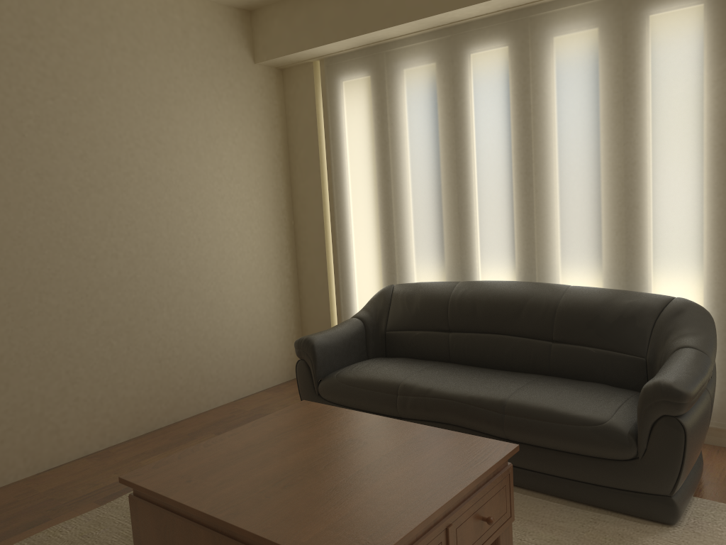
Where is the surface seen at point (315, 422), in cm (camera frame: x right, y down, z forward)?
(-22, 69, 291)

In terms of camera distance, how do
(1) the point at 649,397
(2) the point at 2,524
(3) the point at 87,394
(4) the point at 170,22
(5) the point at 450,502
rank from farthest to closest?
(4) the point at 170,22, (3) the point at 87,394, (2) the point at 2,524, (1) the point at 649,397, (5) the point at 450,502

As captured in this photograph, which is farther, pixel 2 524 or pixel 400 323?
pixel 400 323

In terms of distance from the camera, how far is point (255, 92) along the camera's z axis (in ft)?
16.4

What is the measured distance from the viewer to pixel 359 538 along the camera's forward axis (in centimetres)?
189

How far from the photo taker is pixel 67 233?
383 cm

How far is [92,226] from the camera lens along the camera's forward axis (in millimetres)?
3956

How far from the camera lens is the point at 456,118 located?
4.24 meters

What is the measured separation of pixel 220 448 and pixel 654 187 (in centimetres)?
269

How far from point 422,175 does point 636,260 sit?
1550 mm

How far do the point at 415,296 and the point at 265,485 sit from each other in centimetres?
213

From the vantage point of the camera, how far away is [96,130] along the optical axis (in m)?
3.96

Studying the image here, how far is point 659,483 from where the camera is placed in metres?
2.72

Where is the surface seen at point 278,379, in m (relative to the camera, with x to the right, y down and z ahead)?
(-0.71, 0.89, 5.25)

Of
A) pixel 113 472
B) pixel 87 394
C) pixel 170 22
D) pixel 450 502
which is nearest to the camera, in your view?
pixel 450 502

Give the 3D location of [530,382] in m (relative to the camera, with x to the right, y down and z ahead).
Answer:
(0.89, 0.59, 3.34)

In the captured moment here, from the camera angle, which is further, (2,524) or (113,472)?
(113,472)

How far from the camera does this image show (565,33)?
372 cm

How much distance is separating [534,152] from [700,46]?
1.04m

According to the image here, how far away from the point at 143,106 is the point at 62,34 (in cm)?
64

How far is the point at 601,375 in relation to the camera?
340cm

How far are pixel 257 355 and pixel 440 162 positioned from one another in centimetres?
211

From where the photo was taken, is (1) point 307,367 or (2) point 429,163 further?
(2) point 429,163
